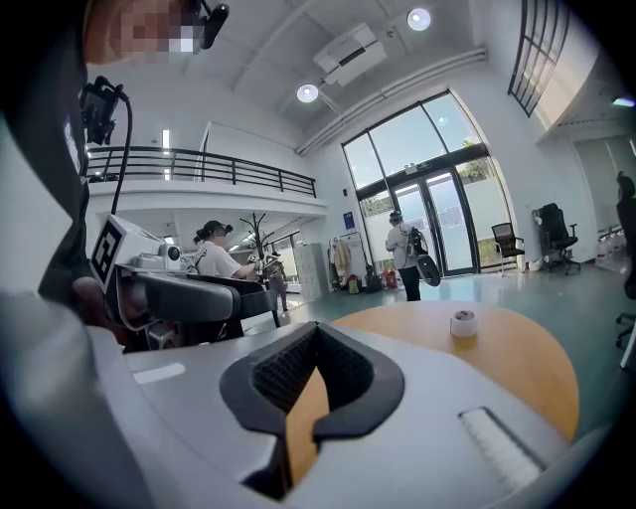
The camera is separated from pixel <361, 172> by 380 cm.
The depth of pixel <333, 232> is 428 cm.
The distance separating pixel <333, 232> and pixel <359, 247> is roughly 93 cm.
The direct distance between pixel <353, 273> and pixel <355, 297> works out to 73 cm.
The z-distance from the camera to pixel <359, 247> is 372 cm.
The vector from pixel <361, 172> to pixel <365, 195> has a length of 68 cm.
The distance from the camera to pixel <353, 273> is 389 cm.
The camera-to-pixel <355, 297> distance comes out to 333 cm.
